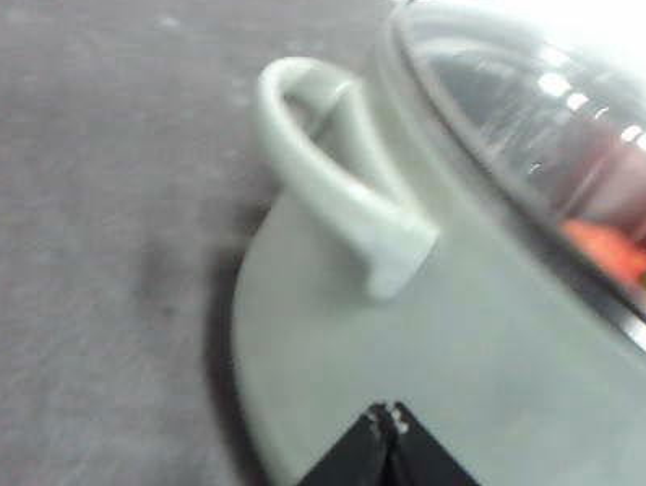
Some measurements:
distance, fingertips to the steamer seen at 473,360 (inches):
2
